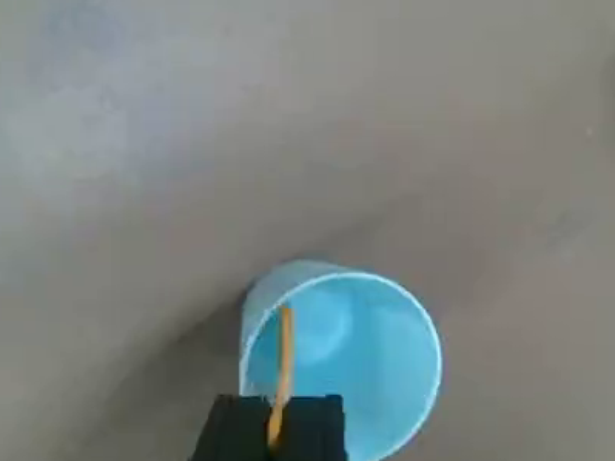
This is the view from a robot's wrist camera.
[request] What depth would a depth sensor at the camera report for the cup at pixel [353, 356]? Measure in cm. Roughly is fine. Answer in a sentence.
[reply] The cup at pixel [353, 356] has a depth from the camera of 28 centimetres.
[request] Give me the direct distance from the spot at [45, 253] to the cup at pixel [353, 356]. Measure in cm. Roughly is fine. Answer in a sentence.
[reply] The Euclidean distance from the spot at [45, 253] to the cup at pixel [353, 356] measures 15 centimetres.
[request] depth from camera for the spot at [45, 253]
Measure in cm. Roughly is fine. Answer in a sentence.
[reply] The distance from the camera to the spot at [45, 253] is 27 centimetres.
